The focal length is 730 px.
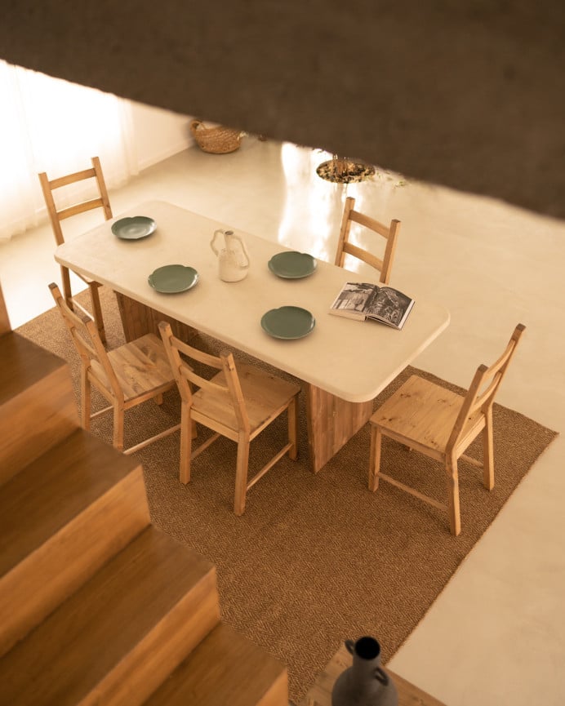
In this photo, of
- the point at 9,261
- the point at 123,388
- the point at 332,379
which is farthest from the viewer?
the point at 9,261

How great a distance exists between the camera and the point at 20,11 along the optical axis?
0.84 m

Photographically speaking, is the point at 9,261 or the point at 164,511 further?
the point at 9,261

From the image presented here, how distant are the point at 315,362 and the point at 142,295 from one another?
2.98 feet

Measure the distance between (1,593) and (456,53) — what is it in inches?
55.5

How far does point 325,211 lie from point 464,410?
10.1 feet

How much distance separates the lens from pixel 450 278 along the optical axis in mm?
4645

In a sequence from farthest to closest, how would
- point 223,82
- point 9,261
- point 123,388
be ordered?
point 9,261
point 123,388
point 223,82

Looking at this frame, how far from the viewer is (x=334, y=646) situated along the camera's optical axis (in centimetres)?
269

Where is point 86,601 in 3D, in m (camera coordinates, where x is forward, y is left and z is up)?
(1.69, 0.45, -0.58)

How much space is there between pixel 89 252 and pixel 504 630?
2.48 meters

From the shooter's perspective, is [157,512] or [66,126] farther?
[66,126]

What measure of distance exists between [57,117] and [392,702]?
472 cm

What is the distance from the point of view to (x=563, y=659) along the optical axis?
2.65 meters

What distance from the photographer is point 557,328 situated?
166 inches

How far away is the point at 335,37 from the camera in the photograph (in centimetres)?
56

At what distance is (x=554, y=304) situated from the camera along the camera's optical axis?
4410 millimetres

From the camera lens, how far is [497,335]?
4152 millimetres

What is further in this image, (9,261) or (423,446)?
(9,261)

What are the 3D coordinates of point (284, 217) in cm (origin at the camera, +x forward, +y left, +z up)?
(539, -2, 100)

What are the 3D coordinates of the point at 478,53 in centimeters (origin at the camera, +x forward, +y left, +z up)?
(50, -13, 21)

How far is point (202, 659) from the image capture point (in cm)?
181

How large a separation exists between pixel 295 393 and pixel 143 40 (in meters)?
2.51
